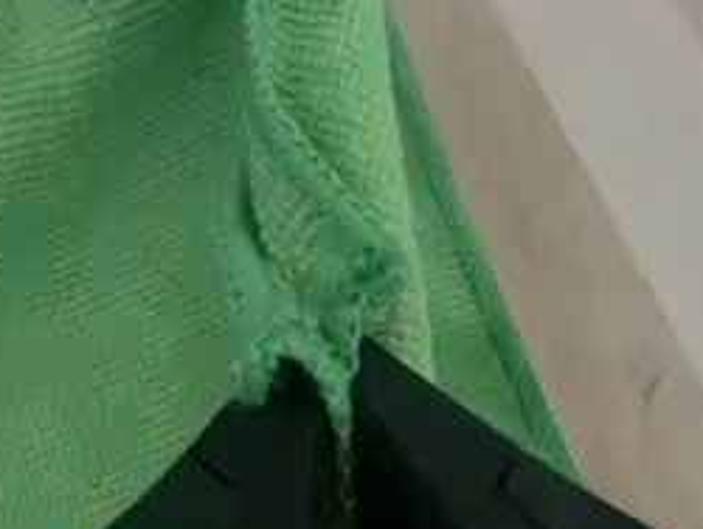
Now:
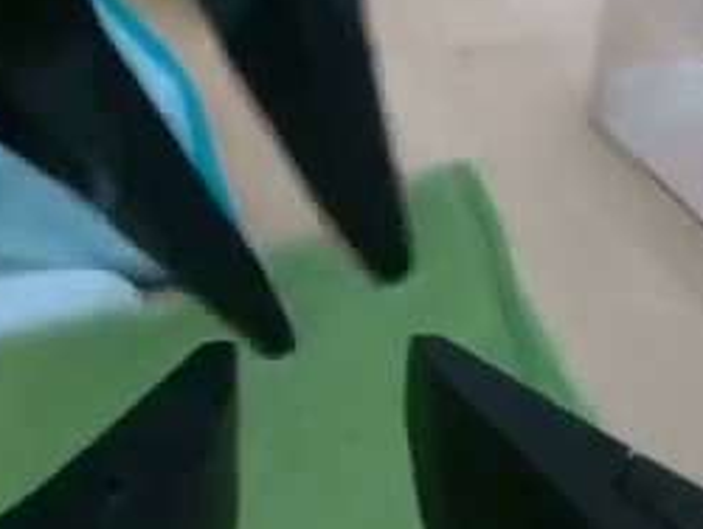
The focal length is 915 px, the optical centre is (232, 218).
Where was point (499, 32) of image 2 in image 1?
out of view
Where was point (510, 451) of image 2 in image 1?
on the gripper
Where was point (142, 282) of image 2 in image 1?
out of view
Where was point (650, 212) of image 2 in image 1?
out of view
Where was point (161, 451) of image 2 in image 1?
on the gripper
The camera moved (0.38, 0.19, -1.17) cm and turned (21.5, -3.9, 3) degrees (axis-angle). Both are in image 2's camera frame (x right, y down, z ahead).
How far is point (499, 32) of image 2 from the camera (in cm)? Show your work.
Match in image 1: out of view, so can't triangulate
Estimated depth ≈ 34.3 cm
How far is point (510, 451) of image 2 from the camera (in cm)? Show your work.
Match in image 1: it moves with the camera, so can't triangulate
Estimated depth ≈ 7.5 cm
